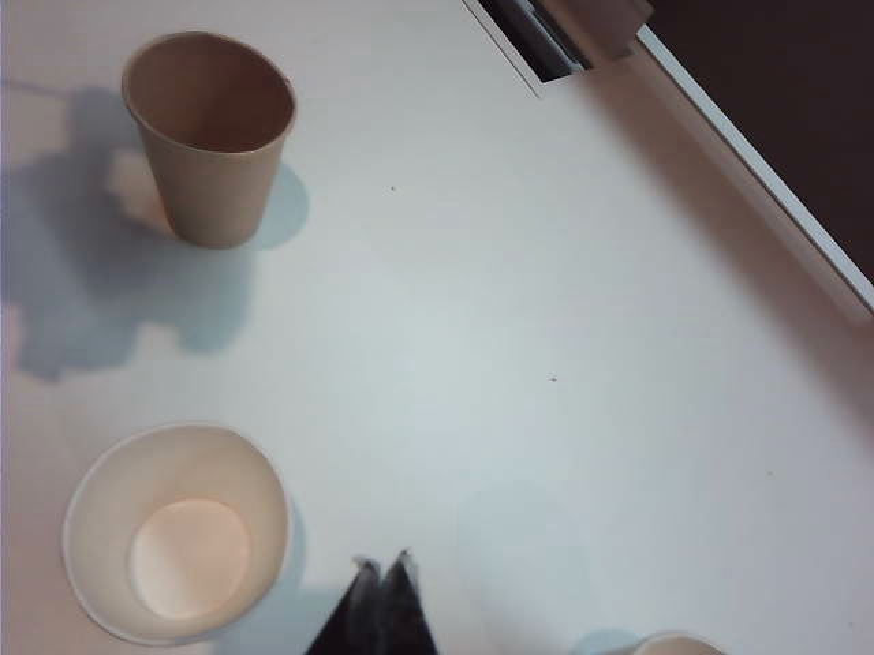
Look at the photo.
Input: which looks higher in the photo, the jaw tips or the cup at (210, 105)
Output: the cup at (210, 105)
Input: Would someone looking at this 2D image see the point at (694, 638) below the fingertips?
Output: yes
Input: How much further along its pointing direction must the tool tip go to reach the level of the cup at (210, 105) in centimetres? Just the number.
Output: 27.4
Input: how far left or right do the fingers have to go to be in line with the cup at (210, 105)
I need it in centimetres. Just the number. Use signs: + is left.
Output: +11.9
